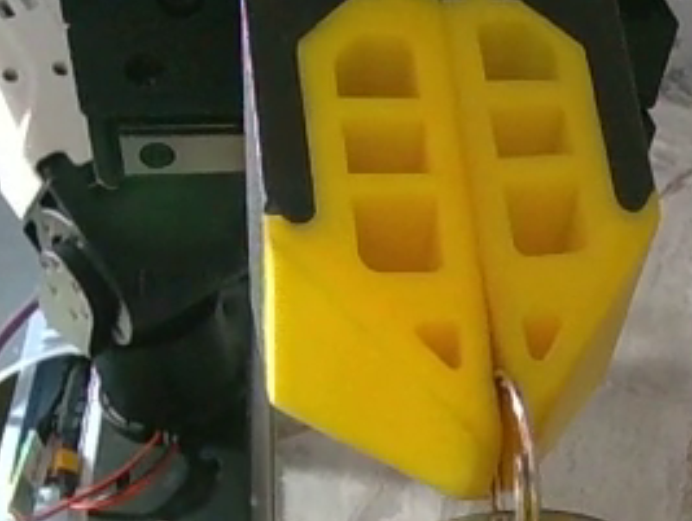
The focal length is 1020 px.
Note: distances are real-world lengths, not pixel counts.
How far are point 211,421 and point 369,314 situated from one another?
1.272 ft

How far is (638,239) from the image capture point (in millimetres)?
124

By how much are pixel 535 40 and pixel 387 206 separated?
0.033m

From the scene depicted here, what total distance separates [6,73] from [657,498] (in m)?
0.326

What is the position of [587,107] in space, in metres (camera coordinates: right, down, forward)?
(0.032, -0.020, 0.132)

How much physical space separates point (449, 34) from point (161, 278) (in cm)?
30.6

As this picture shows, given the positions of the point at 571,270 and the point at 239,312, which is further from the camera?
the point at 239,312

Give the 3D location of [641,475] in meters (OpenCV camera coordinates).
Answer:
(0.138, 0.101, 0.455)

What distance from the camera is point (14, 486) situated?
1.576 ft

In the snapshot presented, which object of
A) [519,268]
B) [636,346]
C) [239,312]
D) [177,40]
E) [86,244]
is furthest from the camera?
[636,346]

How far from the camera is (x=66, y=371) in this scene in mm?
552

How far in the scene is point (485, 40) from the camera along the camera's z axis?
0.449 ft

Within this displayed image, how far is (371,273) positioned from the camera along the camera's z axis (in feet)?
0.392

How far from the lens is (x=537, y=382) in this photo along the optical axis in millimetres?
116

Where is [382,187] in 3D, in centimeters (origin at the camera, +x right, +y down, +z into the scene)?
(0.5, -0.9, 12.4)

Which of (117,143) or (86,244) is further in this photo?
(86,244)

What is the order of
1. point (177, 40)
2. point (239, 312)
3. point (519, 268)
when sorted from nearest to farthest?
point (519, 268), point (177, 40), point (239, 312)

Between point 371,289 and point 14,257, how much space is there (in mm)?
551

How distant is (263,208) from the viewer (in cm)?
12.3

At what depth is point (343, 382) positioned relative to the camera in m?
0.125

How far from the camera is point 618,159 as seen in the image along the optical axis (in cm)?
12.9

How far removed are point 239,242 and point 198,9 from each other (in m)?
0.281

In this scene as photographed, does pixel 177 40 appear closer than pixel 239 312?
Yes
